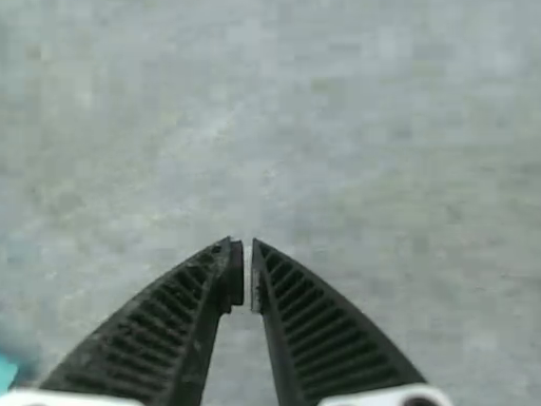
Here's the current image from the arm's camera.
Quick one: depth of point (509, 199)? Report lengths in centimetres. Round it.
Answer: 14 centimeters
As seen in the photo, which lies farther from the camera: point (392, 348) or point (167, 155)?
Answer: point (167, 155)
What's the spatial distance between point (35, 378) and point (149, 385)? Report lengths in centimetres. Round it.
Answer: 10 centimeters
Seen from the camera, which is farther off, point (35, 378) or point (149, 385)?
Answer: point (35, 378)
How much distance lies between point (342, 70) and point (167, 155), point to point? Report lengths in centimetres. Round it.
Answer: 5 centimeters
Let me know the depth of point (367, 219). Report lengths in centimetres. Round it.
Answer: 14 centimeters
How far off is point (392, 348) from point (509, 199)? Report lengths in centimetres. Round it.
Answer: 7 centimeters
